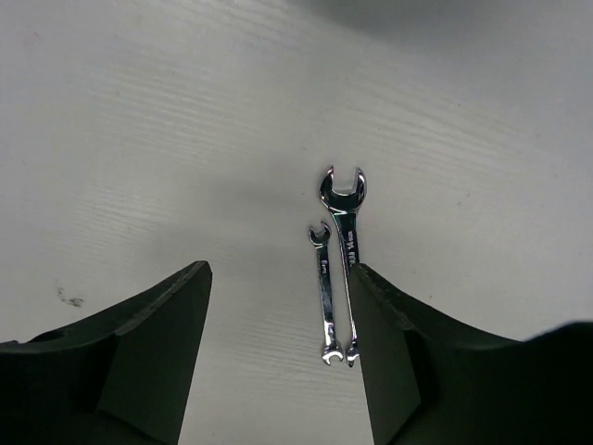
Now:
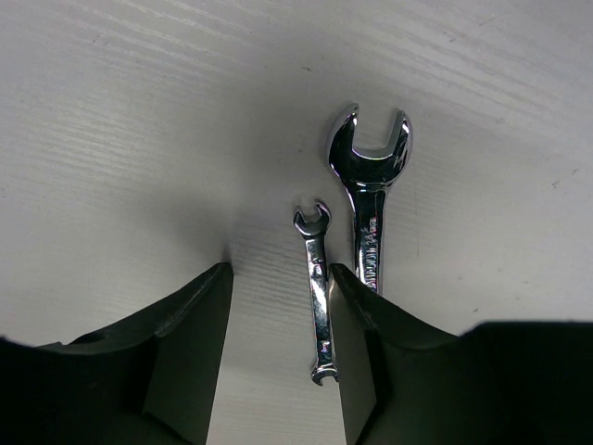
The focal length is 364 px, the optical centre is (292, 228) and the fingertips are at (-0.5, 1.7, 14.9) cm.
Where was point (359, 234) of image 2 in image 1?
[342, 242]
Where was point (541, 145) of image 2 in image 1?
[443, 181]
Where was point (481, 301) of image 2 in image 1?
[433, 289]
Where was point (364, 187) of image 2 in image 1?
[342, 212]
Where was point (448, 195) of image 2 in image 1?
[394, 214]
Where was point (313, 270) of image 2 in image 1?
[320, 269]
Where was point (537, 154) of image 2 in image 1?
[442, 186]
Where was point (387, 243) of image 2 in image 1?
[361, 248]
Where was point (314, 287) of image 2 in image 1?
[322, 283]
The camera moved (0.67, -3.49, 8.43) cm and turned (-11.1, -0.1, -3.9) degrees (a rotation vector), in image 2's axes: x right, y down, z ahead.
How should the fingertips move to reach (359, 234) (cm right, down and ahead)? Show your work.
In image 1: (342, 242)
Lens distortion: small
Without the rotation = (342, 242) rotated by (11.1, 0.1, 3.9) degrees = (345, 175)
Shift in y = 175 - 234 = -59 px
Pixels from centre = 175 - 228 = -53 px
Depth = (focal length × move down - pixels from centre × move ahead) / shift = (364 × (-3.49) - (-53) × 8.43) / (-59) = (-1270.36 - (-446.79)) / (-59) = -823.57 / (-59) = 14.0 cm
Right of the camera = (x - centre x) × depth / focal length = (359 - 292) × 14.0 / 364 = 2.6 cm
Down from the camera = (y - centre y) × depth / focal length = (234 - 228) × 14.0 / 364 = 0.2 cm
Offset = (right, down, depth) - fingertips = (2.6, 0.2, 14.0) - (-0.5, 1.7, 14.9) = (3.1, -1.5, -0.9) cm
Between the fingers? maybe
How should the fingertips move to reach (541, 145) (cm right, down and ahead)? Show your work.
In image 1: (443, 181)
Lens distortion: small
Without the rotation = (443, 181) rotated by (11.1, 0.1, 3.9) degrees = (456, 118)
Shift in x = 456 - 541 = -85 px
Pixels from centre = 456 - 292 = 164 px
Depth = (focal length × move right - pixels from centre × move ahead) / shift = (364 × 0.67 - 164 × 8.43) / (-85) = (243.88 - 1382.52) / (-85) = -1138.64 / (-85) = 13.4 cm
Right of the camera = (x - centre x) × depth / focal length = (541 - 292) × 13.4 / 364 = 9.2 cm
Down from the camera = (y - centre y) × depth / focal length = (145 - 228) × 13.4 / 364 = -3.1 cm
Offset = (right, down, depth) - fingertips = (9.2, -3.1, 13.4) - (-0.5, 1.7, 14.9) = (9.7, -4.8, -1.5) cm
Between the fingers? no
